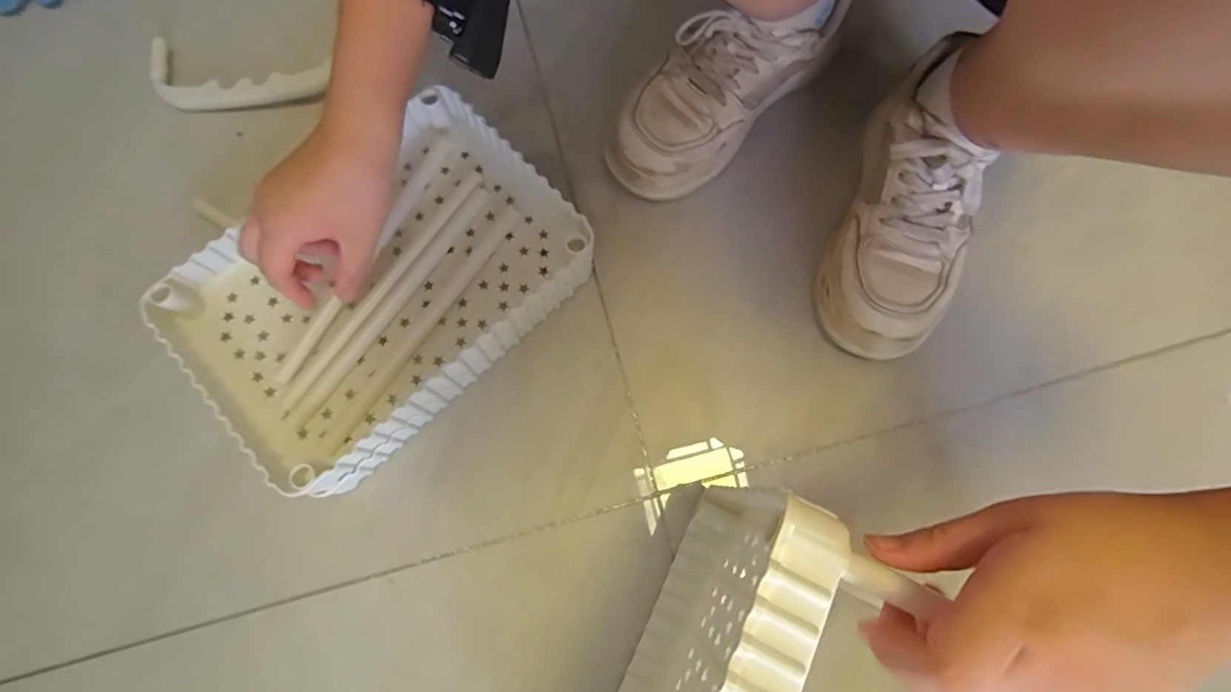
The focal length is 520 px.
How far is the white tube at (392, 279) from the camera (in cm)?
40.7
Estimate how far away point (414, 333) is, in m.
0.398
